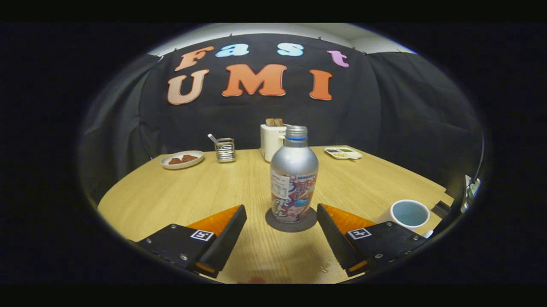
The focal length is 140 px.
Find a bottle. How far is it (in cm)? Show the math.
Location: (295, 163)
Edges: (270, 174), (316, 174)
Apparent size = 316 − 270 = 46 px
Real size ≈ 6.3 cm
Distance from the camera = focal length × real size ÷ apparent size = 140 × 6.3 ÷ 46 = 19.2 cm
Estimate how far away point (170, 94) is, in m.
0.565
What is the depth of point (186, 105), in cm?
61.1
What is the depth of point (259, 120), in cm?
69.4
